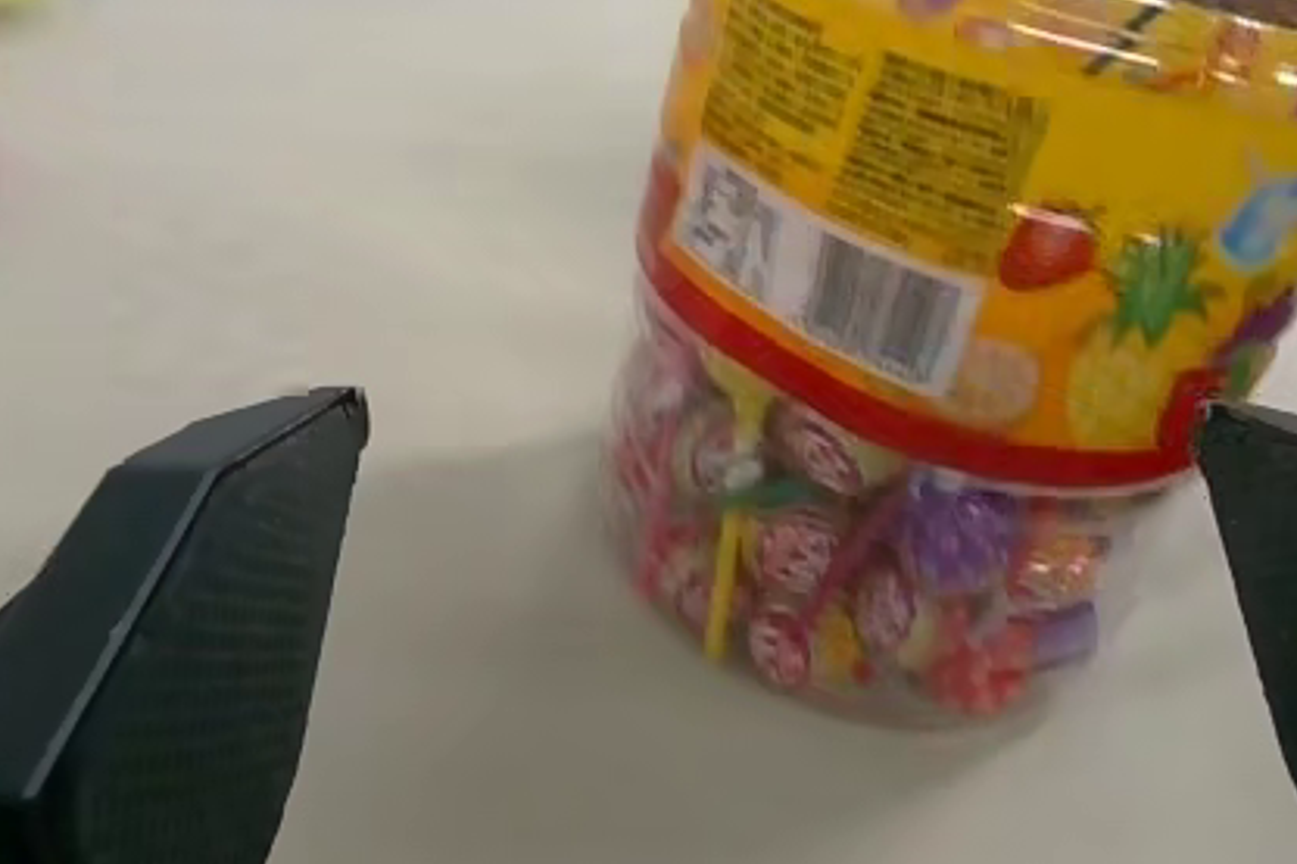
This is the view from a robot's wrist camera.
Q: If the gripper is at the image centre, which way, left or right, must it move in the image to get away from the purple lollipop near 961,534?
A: Left
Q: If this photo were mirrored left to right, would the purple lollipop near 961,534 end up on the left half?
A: Yes
